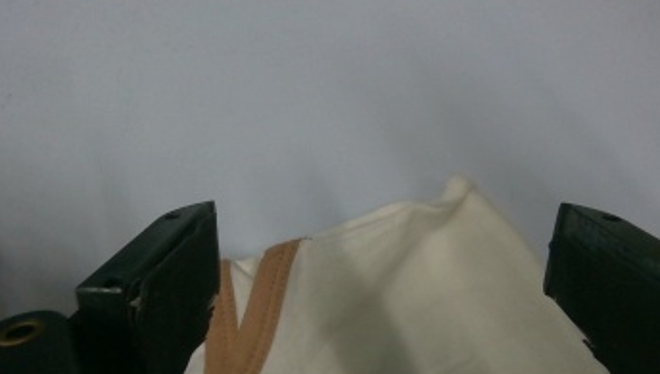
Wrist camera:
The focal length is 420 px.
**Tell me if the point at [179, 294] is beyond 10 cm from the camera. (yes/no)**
No.

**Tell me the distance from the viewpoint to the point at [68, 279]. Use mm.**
Roughly 166 mm.

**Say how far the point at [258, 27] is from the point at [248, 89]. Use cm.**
Roughly 4.0 cm.

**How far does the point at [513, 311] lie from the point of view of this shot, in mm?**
Roughly 141 mm.

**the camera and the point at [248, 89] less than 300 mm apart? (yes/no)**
Yes.

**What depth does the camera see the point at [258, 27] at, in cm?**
Roughly 21.8 cm.

